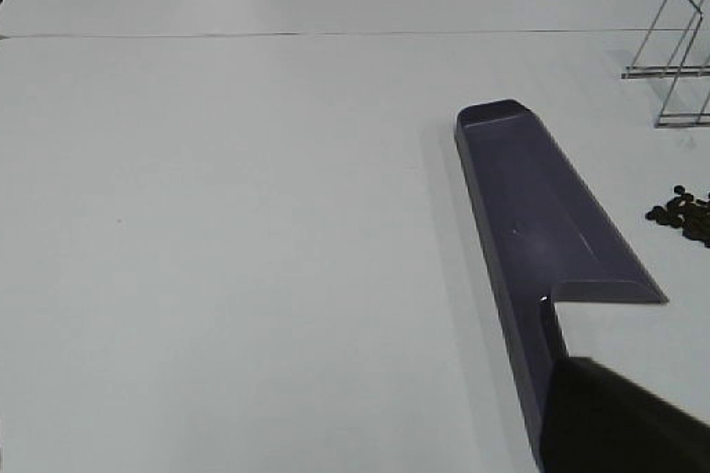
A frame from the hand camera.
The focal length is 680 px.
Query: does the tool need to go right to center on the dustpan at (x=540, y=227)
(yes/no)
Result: Yes
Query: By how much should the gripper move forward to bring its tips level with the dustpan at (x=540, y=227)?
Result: 351 millimetres
